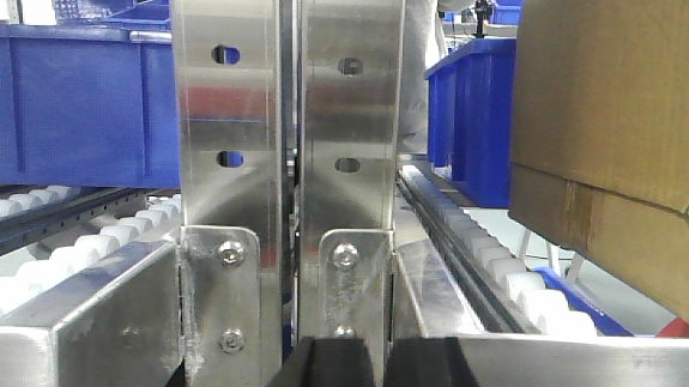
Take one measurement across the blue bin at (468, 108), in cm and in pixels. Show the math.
Physical span ≈ 17.5 cm
Edges: (465, 194), (472, 41)
Apparent span = sqrt((472 - 465)^2 + (194 - 41)^2) = 153 px
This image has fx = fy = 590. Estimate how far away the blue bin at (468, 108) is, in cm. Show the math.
Depth = focal length * physical span / apparent span = 590 * 17.5 / 153 = 67.5 cm
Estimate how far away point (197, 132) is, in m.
0.281
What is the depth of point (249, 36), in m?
0.262
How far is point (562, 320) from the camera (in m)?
0.327
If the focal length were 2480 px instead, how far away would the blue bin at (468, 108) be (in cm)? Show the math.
Depth = focal length * physical span / apparent span = 2480 * 17.5 / 153 = 283.7 cm
